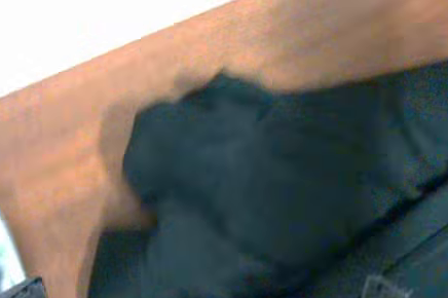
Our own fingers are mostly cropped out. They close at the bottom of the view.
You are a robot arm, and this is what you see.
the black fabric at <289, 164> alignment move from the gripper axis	Right by 0.089 m, down by 0.078 m.
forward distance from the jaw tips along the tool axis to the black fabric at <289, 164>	0.260 m.
